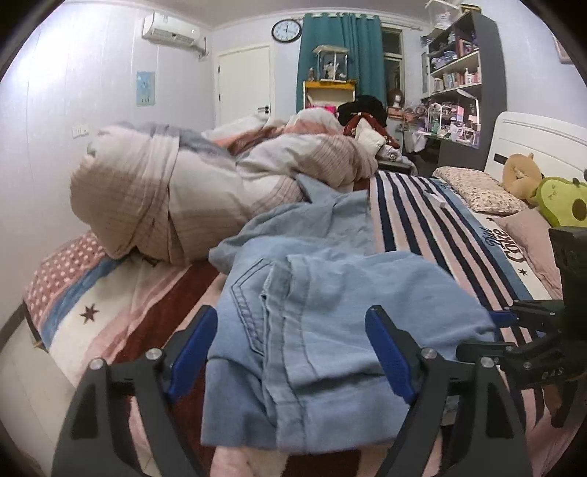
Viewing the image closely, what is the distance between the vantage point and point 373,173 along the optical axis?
3.475ft

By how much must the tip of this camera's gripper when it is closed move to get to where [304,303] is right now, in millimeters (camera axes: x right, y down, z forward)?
(12, 16, 66)

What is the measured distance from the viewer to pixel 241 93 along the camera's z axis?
2655 mm

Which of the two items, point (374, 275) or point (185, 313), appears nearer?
point (374, 275)

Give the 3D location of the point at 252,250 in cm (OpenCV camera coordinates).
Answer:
(-4.3, 0.5, 24.5)

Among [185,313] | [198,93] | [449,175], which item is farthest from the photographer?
[198,93]

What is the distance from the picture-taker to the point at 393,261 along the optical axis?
0.809ft

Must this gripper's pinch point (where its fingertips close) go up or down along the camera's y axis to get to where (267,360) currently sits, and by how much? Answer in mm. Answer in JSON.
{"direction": "down", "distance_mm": 41}

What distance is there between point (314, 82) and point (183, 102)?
1.665m

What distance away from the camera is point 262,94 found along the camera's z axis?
8.564 ft

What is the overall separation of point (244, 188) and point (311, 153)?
31.4cm

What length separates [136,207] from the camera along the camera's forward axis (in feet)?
1.062

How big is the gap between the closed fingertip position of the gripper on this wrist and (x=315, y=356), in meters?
0.046

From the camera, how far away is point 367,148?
5.776ft

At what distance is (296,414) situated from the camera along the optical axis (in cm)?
10.8

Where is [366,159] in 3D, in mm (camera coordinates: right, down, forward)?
(345, -402, 937)

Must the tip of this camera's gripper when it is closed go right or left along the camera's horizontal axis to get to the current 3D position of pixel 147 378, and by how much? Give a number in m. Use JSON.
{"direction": "left", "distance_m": 0.048}

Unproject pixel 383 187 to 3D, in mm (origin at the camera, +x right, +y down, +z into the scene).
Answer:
(424, -271, 950)

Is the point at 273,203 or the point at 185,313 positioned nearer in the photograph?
the point at 185,313

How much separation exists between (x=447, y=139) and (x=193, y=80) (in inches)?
118.74

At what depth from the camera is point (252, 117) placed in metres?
0.685

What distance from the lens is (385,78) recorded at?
2.075m

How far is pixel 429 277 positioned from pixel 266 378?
193 millimetres

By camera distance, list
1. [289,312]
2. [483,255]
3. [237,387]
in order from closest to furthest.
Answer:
[237,387] < [289,312] < [483,255]

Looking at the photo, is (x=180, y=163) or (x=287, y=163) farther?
(x=287, y=163)

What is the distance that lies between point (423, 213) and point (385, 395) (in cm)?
76.8

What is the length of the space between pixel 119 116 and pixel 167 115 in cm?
72.2
